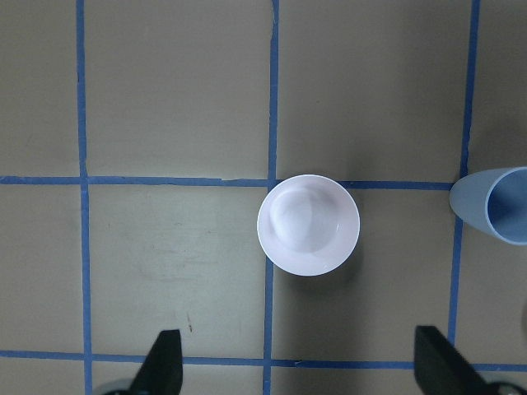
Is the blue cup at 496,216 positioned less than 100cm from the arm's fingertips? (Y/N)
Y.
